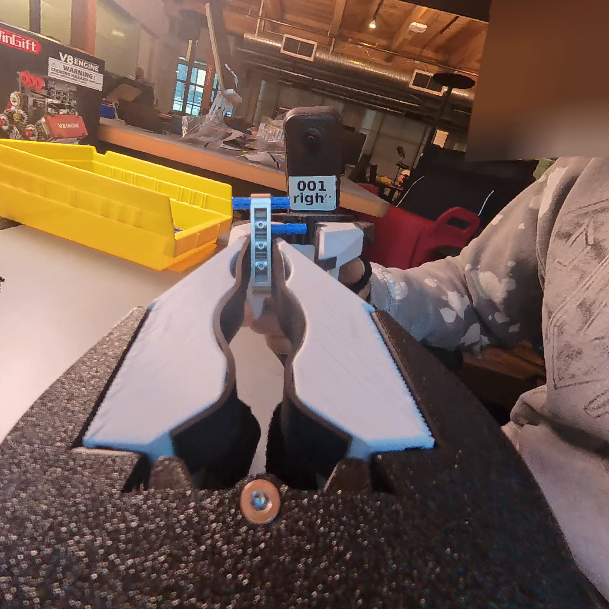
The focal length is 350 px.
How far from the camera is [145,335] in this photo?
0.277ft

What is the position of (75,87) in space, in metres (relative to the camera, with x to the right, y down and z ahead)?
(-0.400, -0.377, 0.539)

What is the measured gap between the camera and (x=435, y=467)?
66mm

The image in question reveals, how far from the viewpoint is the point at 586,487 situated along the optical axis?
227 mm

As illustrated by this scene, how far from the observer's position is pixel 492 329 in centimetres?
41.7

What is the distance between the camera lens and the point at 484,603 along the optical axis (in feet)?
0.159

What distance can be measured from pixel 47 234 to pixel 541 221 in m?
0.571

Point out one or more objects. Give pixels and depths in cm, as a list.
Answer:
- bench (43, 295): 31.6 cm
- yellow bin (84, 196): 40.1 cm
- grey beam (261, 245): 13.3 cm
- printed box (38, 96): 50.0 cm

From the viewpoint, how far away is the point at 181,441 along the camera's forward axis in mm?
65

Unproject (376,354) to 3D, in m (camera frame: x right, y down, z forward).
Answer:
(0.016, 0.011, 0.086)

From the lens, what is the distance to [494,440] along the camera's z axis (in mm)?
71

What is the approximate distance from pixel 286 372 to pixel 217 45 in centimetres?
115.8

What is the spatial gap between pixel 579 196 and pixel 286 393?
1.032ft

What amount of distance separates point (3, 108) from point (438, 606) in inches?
28.40

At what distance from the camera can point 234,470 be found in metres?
0.219
